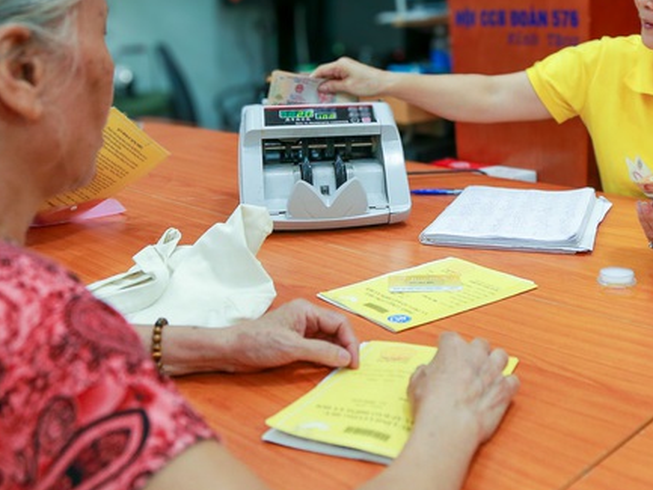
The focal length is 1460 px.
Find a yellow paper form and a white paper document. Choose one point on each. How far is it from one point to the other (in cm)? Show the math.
Yellow paper form: at (358, 406), depth ≈ 155.6 cm
White paper document: at (521, 220), depth ≈ 205.9 cm
Offset in the image plane ≈ 30.0 cm
Depth offset = 205.9 - 155.6 = 50.3 cm
Straight-line distance = √(offset in the image plane² + depth offset²) = √(30.0² + 50.3²) = 58.6 cm
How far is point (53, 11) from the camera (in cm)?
138.6
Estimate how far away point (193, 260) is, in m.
1.86
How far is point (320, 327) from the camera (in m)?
1.67
